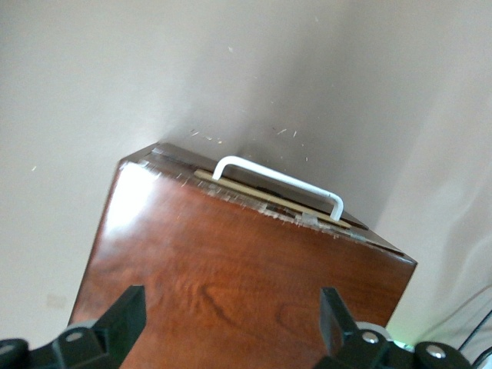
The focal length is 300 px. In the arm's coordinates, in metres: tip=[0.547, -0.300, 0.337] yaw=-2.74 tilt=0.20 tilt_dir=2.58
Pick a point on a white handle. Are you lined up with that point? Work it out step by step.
White handle: pixel (229, 161)
Where the gripper would land: (221, 216)
Gap right in the image ≈ 0.012 m
Gap up in the image ≈ 0.046 m
Image right, in the arm's axes = (cos(yaw), sin(yaw)) = (cos(-2.74), sin(-2.74)) = (-0.920, -0.391)
Image up, in the arm's axes = (-sin(yaw), cos(yaw)) = (0.391, -0.920)
Move = gap right × image right + gap up × image up = 0.012 × (-0.920, -0.391) + 0.046 × (0.391, -0.920) = (0.007, -0.047) m
Goal = tip + move = (0.547, -0.300) + (0.007, -0.047) = (0.554, -0.347) m
Distance to move = √(0.007² + (-0.047)²) = 0.048 m
Lined up (within 0.02 m)? 0.048 ≥ 0.02, so no
